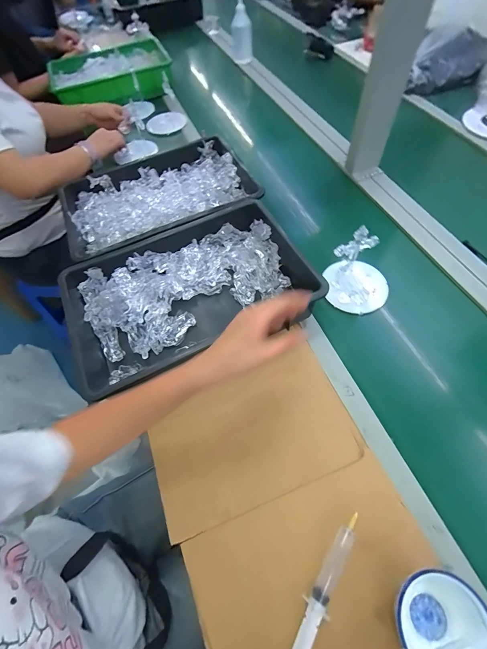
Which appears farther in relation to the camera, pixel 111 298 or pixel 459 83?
pixel 459 83

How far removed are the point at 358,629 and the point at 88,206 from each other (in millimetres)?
851

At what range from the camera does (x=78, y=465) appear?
33.0cm

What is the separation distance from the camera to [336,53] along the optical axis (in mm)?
1076

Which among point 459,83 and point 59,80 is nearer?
point 459,83

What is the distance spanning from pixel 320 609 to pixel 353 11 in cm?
185.6

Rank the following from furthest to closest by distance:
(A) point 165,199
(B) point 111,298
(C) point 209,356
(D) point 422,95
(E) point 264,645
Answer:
(D) point 422,95, (A) point 165,199, (B) point 111,298, (E) point 264,645, (C) point 209,356

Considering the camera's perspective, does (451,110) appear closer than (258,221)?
No

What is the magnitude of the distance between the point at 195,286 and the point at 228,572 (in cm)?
45.3

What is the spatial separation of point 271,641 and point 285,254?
0.555 meters

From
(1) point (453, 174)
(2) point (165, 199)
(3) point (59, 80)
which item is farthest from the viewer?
(3) point (59, 80)

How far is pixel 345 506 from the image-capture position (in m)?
0.398

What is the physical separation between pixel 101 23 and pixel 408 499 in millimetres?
1867

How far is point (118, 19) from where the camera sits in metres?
1.138

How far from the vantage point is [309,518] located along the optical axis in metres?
0.396

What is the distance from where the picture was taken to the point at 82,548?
1.347 ft

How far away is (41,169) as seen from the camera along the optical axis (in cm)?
70.4

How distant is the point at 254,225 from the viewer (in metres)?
0.586

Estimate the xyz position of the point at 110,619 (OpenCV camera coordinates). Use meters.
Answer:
(-0.171, 0.379, 0.374)

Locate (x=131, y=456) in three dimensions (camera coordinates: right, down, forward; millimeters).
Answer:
(-273, 322, 710)

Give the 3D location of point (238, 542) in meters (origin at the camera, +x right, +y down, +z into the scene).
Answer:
(-0.007, 0.297, 0.396)

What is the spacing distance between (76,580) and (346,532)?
14.37 inches

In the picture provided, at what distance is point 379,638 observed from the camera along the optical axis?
1.042 ft
